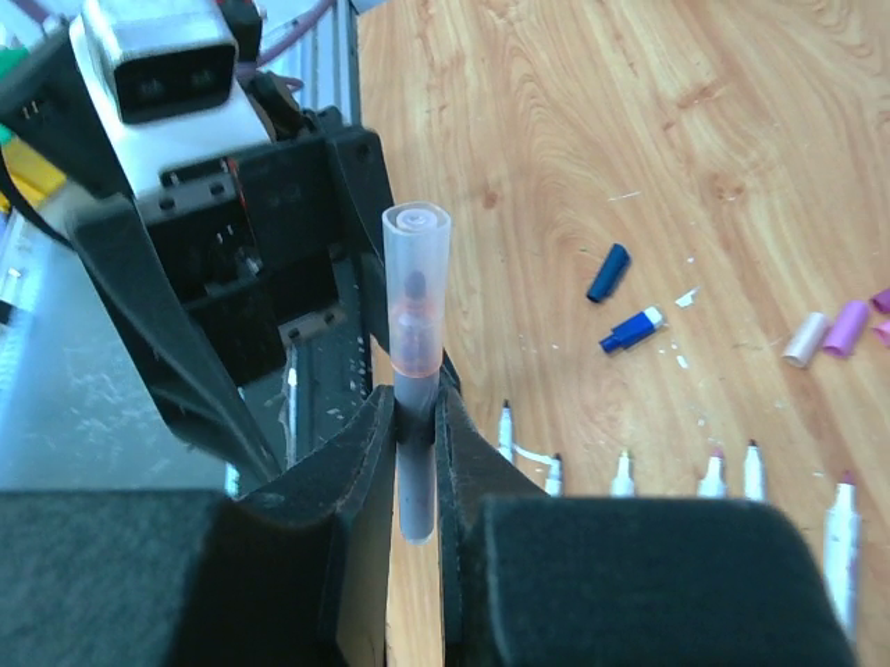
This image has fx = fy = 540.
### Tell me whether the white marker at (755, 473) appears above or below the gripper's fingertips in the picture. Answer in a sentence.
The white marker at (755, 473) appears below the gripper's fingertips in the picture.

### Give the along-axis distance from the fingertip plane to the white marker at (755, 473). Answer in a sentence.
Projected onto the approach axis, the distance from the fingertips to the white marker at (755, 473) comes to 0.043 metres.

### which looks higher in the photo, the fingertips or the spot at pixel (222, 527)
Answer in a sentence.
The fingertips are higher in the photo.

